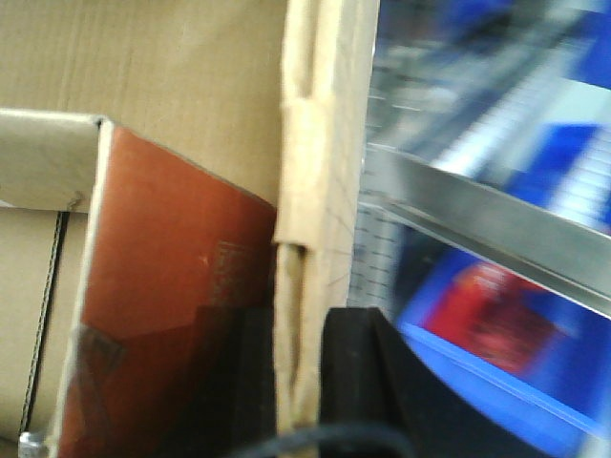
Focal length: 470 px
### For the log: distance between pixel (148, 150) and pixel (66, 201) in millimeters? Return JSON.
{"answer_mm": 144}

### What's the distance to pixel (102, 443) from the camera position in millimeters? Return JSON.
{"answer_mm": 92}

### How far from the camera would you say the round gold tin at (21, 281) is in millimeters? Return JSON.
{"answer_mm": null}

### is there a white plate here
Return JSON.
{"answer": false}

